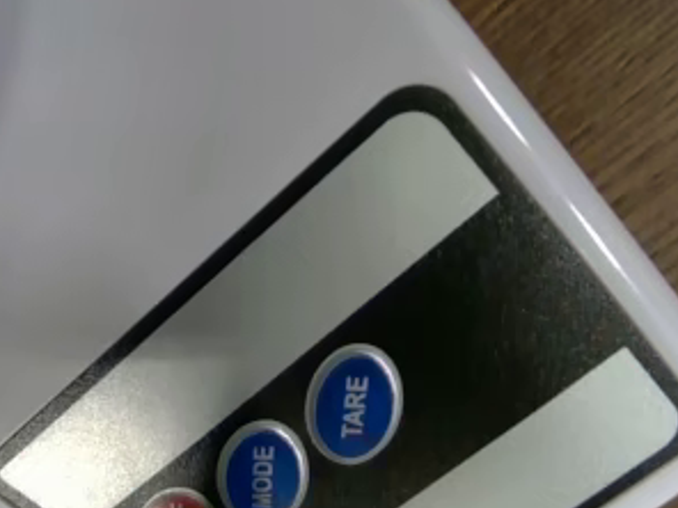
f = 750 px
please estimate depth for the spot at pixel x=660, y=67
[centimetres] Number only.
9.8
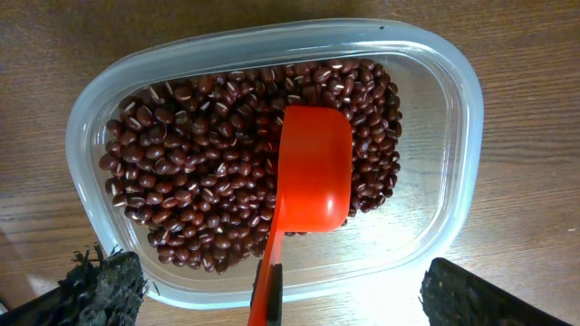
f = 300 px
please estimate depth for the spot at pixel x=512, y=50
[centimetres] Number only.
17.8
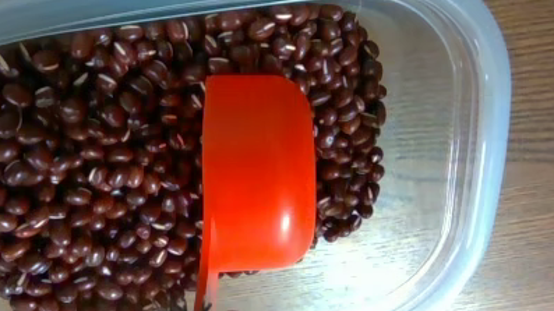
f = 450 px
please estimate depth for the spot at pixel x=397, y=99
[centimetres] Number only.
20.0
